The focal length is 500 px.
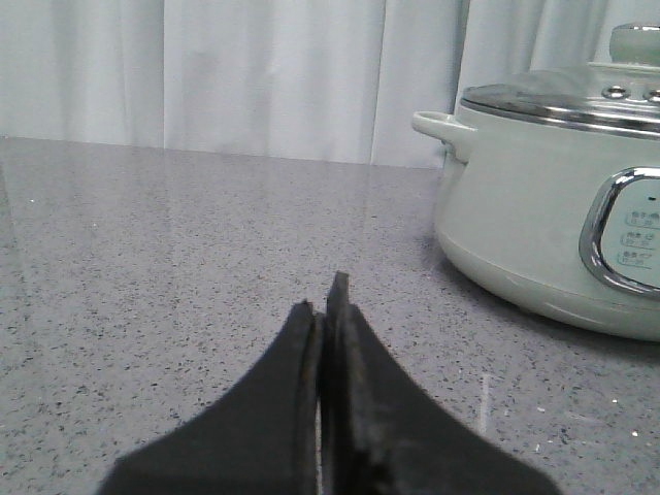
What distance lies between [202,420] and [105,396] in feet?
0.672

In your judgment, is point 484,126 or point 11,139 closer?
point 484,126

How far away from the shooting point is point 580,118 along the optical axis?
29.1 centimetres

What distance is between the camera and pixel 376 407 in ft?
0.244

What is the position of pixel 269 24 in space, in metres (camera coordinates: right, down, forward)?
(-0.086, -0.280, 0.711)

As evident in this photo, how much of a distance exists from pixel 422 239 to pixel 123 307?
10.81 inches

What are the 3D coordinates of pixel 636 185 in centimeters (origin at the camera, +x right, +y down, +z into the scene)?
(16.5, -2.1, 27.5)

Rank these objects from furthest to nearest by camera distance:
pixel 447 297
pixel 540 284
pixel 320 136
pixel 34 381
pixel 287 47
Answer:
pixel 320 136
pixel 287 47
pixel 447 297
pixel 540 284
pixel 34 381

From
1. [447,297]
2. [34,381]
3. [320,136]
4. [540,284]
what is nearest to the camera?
[34,381]

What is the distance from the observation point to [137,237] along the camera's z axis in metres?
0.435

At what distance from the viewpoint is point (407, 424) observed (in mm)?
70

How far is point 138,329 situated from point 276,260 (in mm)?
135

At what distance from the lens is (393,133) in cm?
76.4

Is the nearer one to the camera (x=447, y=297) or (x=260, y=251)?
(x=447, y=297)

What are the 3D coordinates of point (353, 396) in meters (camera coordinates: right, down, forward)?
(0.004, 0.028, 0.082)

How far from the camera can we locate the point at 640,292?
0.289 meters

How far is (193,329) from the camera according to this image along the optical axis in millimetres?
304

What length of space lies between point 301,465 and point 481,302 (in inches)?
12.61

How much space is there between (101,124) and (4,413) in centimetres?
60.9

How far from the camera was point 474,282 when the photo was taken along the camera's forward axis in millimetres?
373

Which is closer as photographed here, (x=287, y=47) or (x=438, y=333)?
(x=438, y=333)

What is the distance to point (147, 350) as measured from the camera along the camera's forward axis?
28.2 cm

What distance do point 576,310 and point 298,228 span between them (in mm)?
257
